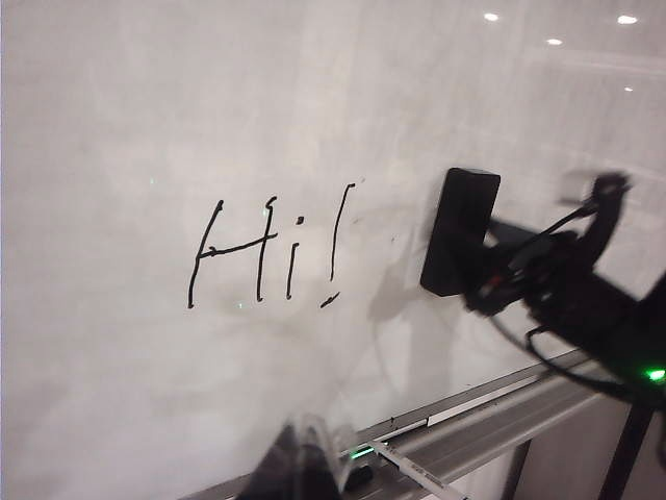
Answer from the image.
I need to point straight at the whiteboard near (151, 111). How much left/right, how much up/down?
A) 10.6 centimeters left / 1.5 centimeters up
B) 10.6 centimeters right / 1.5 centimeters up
A
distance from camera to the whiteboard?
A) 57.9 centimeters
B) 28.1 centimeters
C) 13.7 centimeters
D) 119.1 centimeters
B
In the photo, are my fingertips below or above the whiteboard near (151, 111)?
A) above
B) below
B
